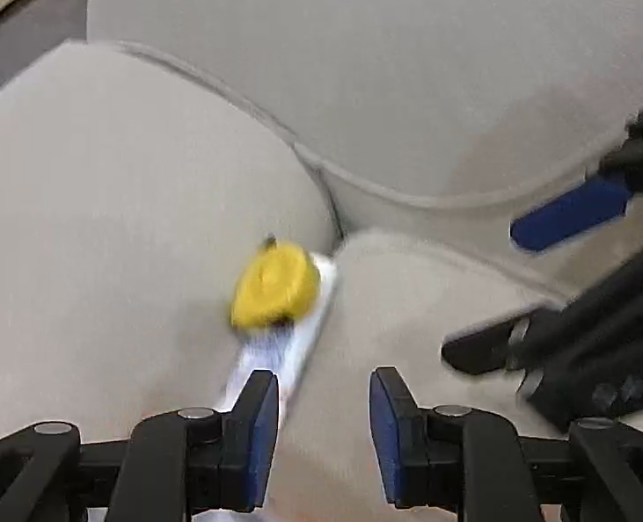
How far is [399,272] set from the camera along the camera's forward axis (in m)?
0.427

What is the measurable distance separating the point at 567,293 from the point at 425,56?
0.580 feet

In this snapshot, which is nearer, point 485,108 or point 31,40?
point 485,108

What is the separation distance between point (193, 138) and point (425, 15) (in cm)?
18.0

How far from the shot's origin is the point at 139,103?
1.477 feet

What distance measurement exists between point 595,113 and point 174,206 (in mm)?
263

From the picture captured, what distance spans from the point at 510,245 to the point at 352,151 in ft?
0.405

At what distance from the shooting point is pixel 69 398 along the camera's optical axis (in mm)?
340

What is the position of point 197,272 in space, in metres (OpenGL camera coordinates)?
(-0.077, -0.008, -0.399)

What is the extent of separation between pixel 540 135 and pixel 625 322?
22.0 centimetres

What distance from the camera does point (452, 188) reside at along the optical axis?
1.337ft

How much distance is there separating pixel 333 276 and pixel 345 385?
7.9cm

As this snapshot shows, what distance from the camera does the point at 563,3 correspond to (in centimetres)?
31.1

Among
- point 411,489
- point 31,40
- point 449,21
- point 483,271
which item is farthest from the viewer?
point 31,40

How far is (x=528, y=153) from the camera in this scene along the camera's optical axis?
1.205ft

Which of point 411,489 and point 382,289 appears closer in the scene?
point 411,489

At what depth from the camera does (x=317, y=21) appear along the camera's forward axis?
1.311 ft

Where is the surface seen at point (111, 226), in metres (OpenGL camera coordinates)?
(-0.132, 0.021, -0.396)

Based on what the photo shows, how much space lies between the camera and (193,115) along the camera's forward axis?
45.0cm

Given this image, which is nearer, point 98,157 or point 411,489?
point 411,489

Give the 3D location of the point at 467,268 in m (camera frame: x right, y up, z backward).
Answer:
(0.096, -0.005, -0.421)

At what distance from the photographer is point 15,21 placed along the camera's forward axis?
1.676 m

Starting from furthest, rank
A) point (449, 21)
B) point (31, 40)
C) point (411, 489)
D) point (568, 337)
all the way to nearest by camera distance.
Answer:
point (31, 40)
point (449, 21)
point (568, 337)
point (411, 489)
